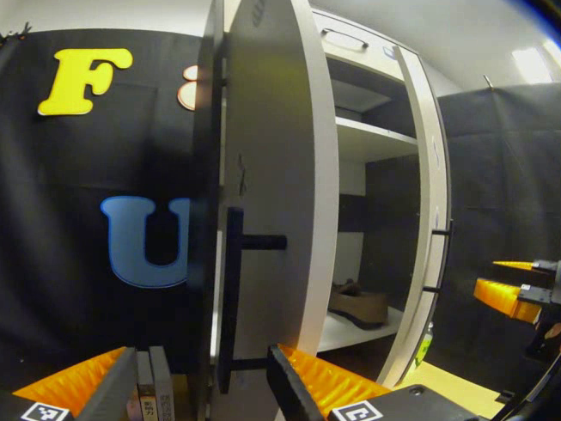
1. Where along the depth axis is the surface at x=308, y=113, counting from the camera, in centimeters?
14.7
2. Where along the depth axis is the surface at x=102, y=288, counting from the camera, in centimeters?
66.1
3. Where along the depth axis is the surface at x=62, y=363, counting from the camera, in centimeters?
54.5
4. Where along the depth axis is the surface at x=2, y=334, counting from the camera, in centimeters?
42.1
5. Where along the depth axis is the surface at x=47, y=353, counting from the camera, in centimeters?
51.9
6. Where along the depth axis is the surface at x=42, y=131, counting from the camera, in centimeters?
55.0
